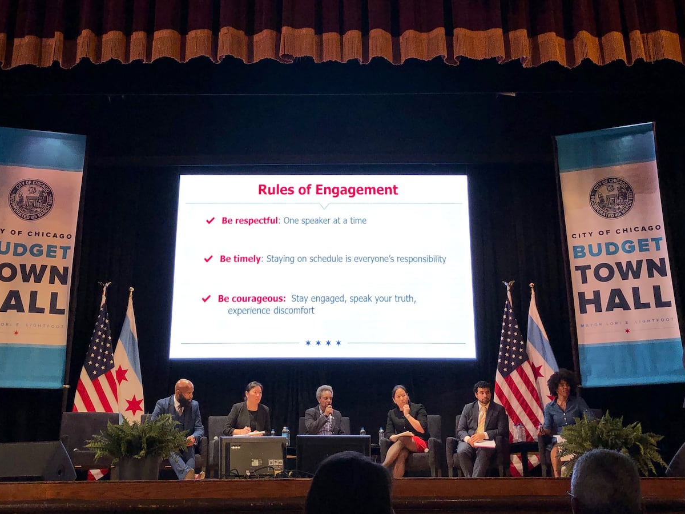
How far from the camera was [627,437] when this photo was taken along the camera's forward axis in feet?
8.96

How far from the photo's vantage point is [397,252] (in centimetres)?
603

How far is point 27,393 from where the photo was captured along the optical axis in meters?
6.11

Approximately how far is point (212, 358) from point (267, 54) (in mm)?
3379

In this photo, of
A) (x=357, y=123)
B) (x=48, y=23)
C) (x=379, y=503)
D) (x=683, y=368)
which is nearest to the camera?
(x=379, y=503)

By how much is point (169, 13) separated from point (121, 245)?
3.80 metres

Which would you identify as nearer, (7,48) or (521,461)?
(7,48)

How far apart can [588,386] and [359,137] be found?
2848mm

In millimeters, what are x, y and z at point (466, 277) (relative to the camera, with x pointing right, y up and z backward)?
(1037, -169, -6018)

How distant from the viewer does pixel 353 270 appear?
5.99 metres

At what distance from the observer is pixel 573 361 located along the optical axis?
6.04 metres

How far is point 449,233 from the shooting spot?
6108 mm

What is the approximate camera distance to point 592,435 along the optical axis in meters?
2.76

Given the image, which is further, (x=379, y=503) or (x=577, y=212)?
(x=577, y=212)

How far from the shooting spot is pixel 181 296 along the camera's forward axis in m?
5.93

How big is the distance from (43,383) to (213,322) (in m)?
1.35

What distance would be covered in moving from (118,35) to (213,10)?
0.41 meters

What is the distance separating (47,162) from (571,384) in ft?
14.6

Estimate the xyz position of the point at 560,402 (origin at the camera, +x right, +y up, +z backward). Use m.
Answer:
(1.64, -1.09, -5.40)

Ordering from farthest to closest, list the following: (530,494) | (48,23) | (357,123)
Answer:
(357,123)
(48,23)
(530,494)

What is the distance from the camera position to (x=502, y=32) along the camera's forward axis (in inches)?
120

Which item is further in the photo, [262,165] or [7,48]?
[262,165]

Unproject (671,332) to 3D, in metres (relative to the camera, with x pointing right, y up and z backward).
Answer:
(2.49, -0.57, -5.46)
